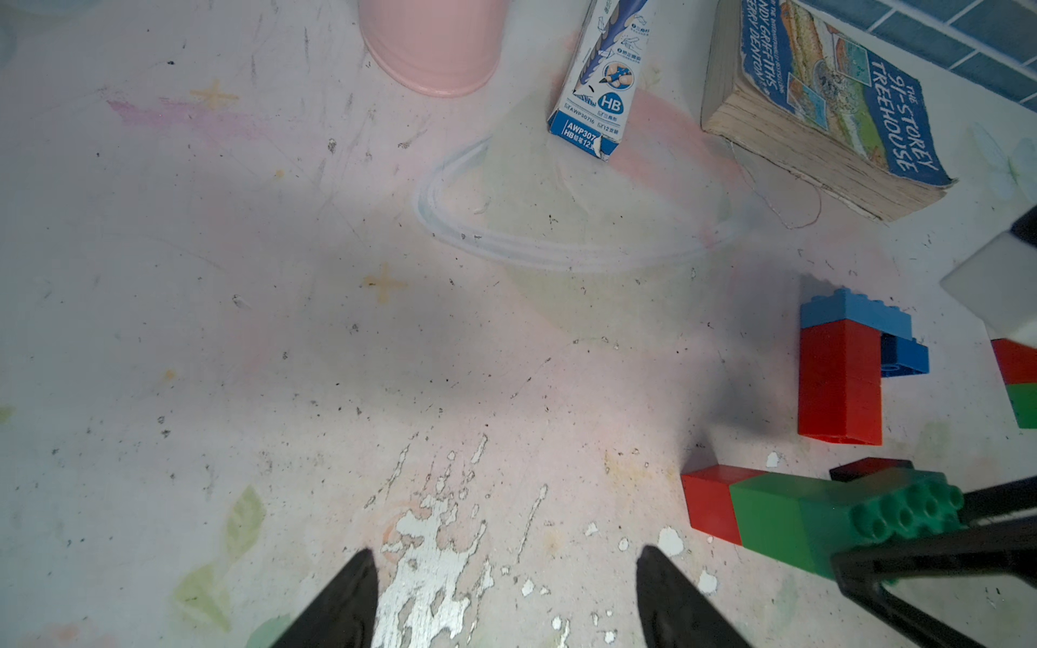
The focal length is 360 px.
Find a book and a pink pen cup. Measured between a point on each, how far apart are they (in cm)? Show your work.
Book: at (805, 98), depth ≈ 27.7 cm
Pink pen cup: at (433, 41), depth ≈ 20.7 cm
Difference in the image plane ≈ 26.9 cm
Depth difference = 27.7 - 20.7 = 7.0 cm
Total distance = √(difference in the image plane² + depth difference²) = √(26.9² + 7.0²) = 27.8 cm
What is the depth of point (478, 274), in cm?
23.0
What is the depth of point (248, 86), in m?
0.217
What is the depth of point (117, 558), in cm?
16.8
